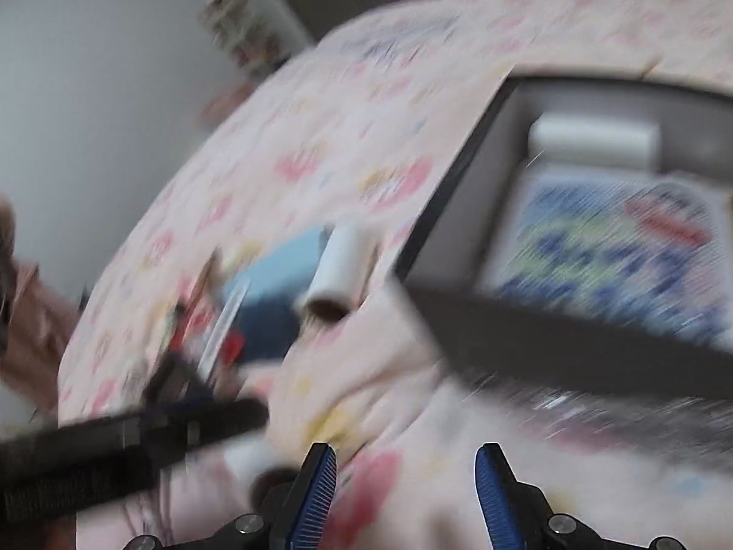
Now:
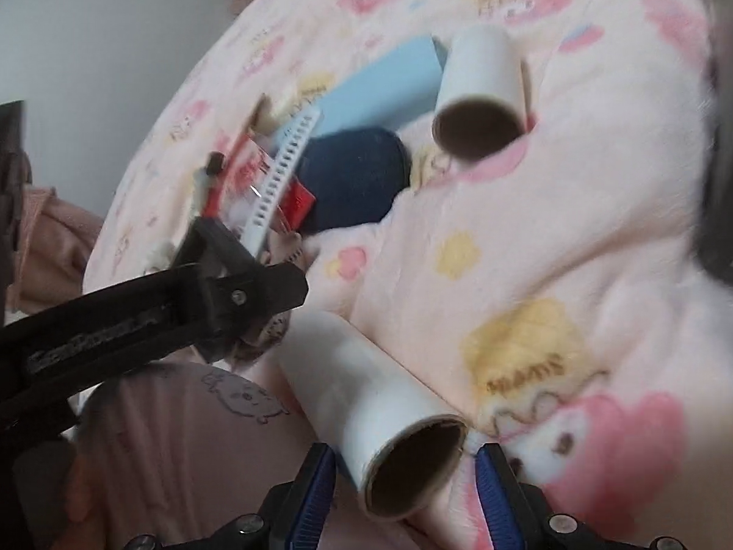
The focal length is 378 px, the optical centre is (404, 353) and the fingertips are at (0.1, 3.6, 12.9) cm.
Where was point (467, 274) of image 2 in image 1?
[307, 395]
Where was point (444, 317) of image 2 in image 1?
[296, 419]
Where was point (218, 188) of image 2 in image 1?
[181, 327]
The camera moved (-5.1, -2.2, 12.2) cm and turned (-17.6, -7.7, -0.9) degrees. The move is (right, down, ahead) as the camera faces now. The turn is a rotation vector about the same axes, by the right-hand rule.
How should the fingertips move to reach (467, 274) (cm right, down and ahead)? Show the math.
Match in image 1: (307, 395)
Lens distortion: small
Without the rotation = (307, 395) rotated by (17.6, 7.7, 0.9) degrees = (359, 277)
Disparity in x = 359 − 467 = -108 px
Pixels from centre = 359 − 404 = -45 px
Depth = (focal length × move right − pixels from centre × move ahead) ÷ disparity = (378 × (-5.1) − (-45) × 12.2) ÷ (-108) = (-1927.8 − (-549)) ÷ (-108) = -1378.8 ÷ (-108) = 12.8 cm
Right of the camera = (x − centre x) × depth ÷ focal length = (467 − 404) × 12.8 ÷ 378 = 2.1 cm
Down from the camera = (y − centre y) × depth ÷ focal length = (274 − 353) × 12.8 ÷ 378 = -2.7 cm
From the fingertips = (right, down, depth) − fingertips = (2.1, -2.7, 12.8) − (0.1, 3.6, 12.9) = (2.0, -6.3, -0.1) cm
Would closing now pinch that exact spot? no
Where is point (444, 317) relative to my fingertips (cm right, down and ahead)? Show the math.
Match in image 1: (296, 419)
Lens distortion: small
Without the rotation = (296, 419) rotated by (17.6, 7.7, 0.9) degrees = (350, 300)
Disparity in x = 350 − 444 = -94 px
Pixels from centre = 350 − 404 = -54 px
Depth = (focal length × move right − pixels from centre × move ahead) ÷ disparity = (378 × (-5.1) − (-54) × 12.2) ÷ (-94) = (-1927.8 − (-658.8)) ÷ (-94) = -1269 ÷ (-94) = 13.5 cm
Right of the camera = (x − centre x) × depth ÷ focal length = (444 − 404) × 13.5 ÷ 378 = 1.4 cm
Down from the camera = (y − centre y) × depth ÷ focal length = (317 − 353) × 13.5 ÷ 378 = -1.3 cm
From the fingertips = (right, down, depth) − fingertips = (1.4, -1.3, 13.5) − (0.1, 3.6, 12.9) = (1.3, -4.9, 0.6) cm
Would closing now pinch that exact spot? no
